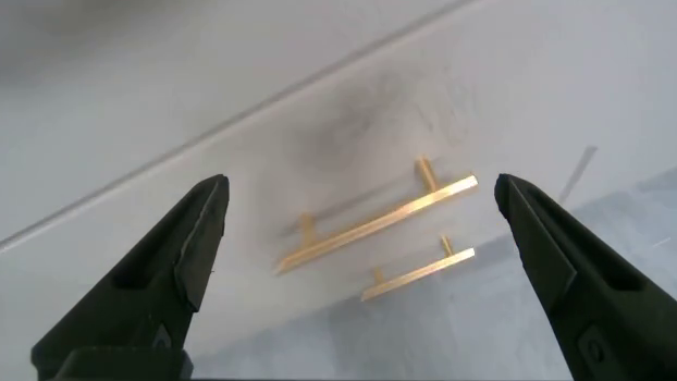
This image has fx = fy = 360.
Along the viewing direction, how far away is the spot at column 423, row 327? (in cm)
63.5 cm.
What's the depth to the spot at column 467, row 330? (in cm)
61.2 cm.
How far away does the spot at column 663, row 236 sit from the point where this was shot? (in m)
0.555 m.
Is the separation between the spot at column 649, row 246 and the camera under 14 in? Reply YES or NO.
NO.
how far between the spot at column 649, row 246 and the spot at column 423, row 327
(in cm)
38.3 cm.
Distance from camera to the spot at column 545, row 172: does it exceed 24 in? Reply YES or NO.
NO.
